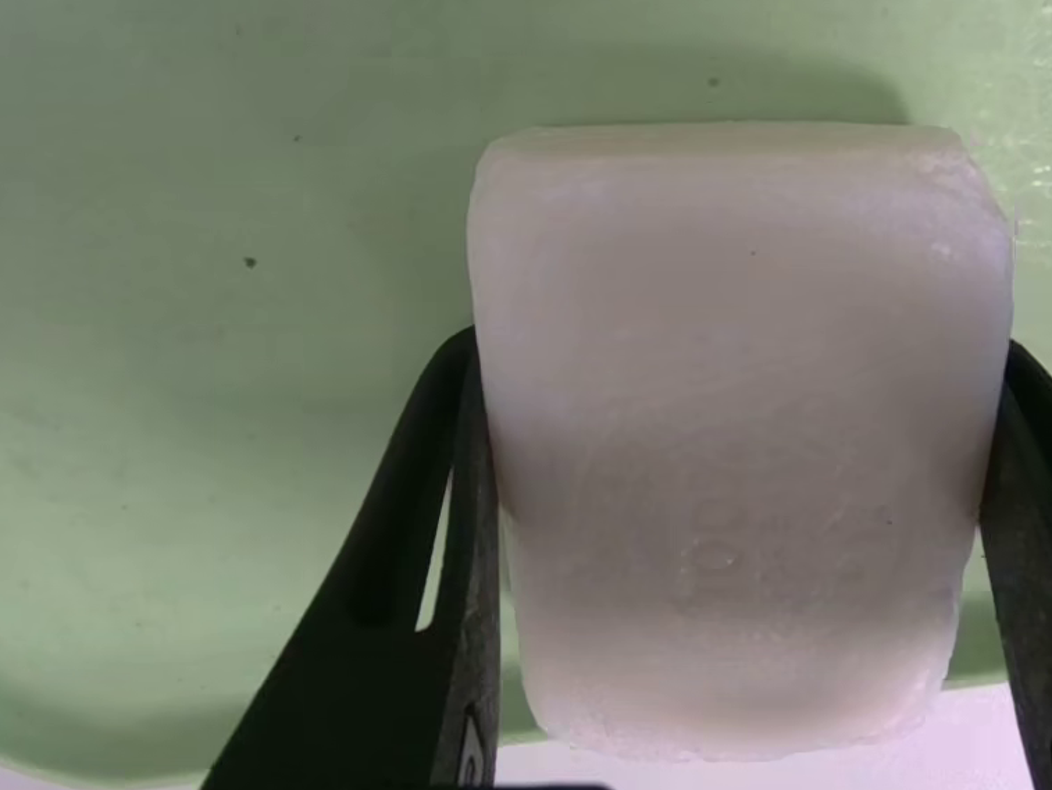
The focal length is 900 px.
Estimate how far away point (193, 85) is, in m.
0.113
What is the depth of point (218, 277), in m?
0.125
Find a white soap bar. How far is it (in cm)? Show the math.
Pixel: (730, 437)
Endpoints: (492, 440), (990, 440)
Size in the image = 990 − 492 = 498 px
Real size ≈ 6.0 cm
Depth = focal length × real size ÷ size in the image = 900 × 6.0 ÷ 498 = 10.8 cm
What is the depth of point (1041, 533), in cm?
9.5
